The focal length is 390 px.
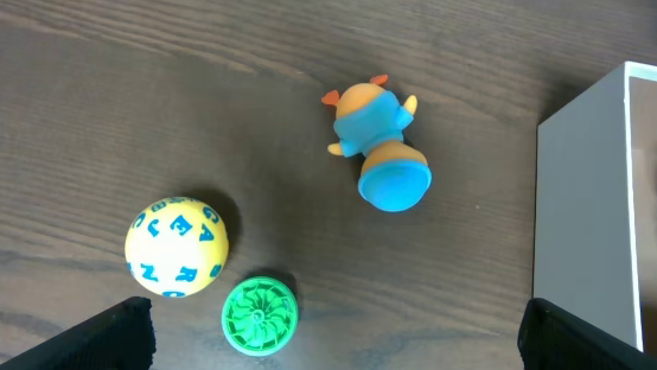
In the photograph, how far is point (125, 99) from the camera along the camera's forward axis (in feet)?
1.07

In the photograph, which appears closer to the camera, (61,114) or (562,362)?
(562,362)

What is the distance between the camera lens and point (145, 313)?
96mm

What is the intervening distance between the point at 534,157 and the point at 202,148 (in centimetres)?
28.6

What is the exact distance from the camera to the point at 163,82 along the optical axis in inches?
13.12

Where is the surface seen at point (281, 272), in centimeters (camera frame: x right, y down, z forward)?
(-3.6, 6.6, 29.5)

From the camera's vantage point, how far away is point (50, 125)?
0.32 m

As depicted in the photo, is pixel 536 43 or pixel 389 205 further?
pixel 536 43

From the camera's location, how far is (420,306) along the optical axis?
29.4 centimetres

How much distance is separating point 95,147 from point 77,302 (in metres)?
0.12

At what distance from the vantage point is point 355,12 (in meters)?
0.37

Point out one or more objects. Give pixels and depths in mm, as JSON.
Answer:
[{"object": "green disc", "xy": [260, 317], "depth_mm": 259}, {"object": "container wall", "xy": [582, 206], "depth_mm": 265}, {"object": "yellow lettered ball", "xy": [177, 246], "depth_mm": 235}]

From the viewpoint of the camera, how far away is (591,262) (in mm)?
244

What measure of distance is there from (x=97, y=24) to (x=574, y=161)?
41.7 centimetres

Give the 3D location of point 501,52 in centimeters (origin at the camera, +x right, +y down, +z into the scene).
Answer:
(16.5, -12.7, 36.5)

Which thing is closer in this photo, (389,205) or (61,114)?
(389,205)

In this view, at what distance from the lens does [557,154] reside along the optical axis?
0.31 metres

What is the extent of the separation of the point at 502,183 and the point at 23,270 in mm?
382
